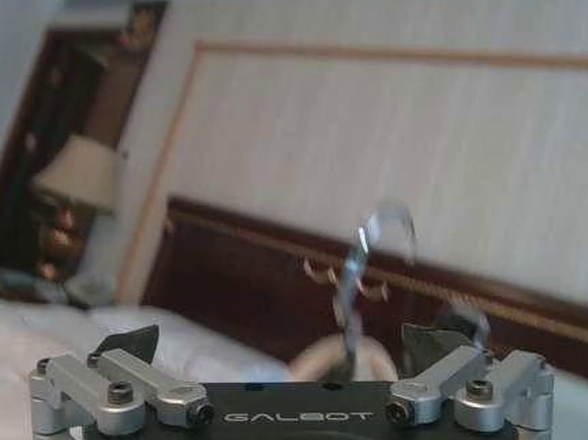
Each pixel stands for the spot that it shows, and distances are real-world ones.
[INFO] est. distance the point at x=3, y=342 to the point at x=555, y=86: 1.86 m
[INFO] depth at the point at x=251, y=64: 2.51 m
[INFO] distance the point at x=165, y=109 to the point at x=202, y=305: 1.07 m
[INFO] distant one of the point at x=3, y=342, the point at x=269, y=271: the point at x=269, y=271
[INFO] distance from camera to the point at x=165, y=109: 2.72 m
[INFO] the point at x=332, y=281 range from camera: 2.03 m
[INFO] sensor-to-point at x=555, y=86 distance: 1.85 m
